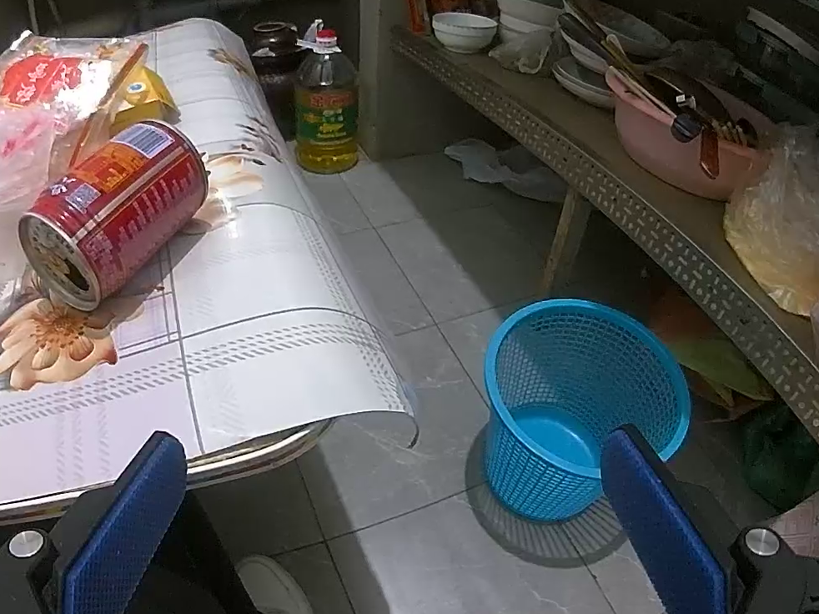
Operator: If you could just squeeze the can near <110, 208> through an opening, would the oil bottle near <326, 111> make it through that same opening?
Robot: no
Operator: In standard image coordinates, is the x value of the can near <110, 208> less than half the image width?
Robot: yes
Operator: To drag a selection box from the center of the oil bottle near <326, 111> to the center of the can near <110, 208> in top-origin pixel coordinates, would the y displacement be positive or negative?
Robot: positive
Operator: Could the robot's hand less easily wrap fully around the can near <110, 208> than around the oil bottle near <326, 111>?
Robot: no
